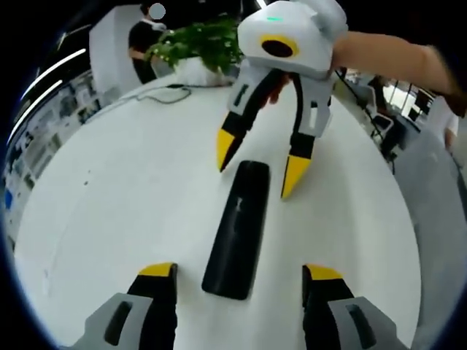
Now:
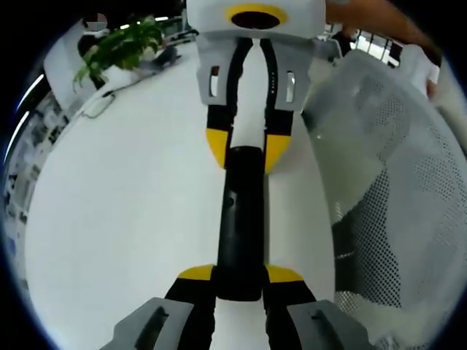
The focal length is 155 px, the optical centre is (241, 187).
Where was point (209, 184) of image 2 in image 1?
[368, 215]
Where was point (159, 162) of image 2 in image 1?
[322, 187]
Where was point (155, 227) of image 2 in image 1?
[340, 250]
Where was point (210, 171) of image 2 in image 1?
[365, 205]
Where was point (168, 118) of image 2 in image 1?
hidden
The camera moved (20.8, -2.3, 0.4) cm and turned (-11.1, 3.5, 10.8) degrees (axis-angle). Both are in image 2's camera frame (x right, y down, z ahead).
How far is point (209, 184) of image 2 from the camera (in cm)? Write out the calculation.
Same point in image 1: (368, 215)
Lens distortion: too large to triangulate
Estimated depth ≈ 17.2 cm
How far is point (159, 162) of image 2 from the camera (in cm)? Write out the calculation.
Same point in image 1: (322, 187)
Lens distortion: too large to triangulate
Estimated depth ≈ 19.0 cm
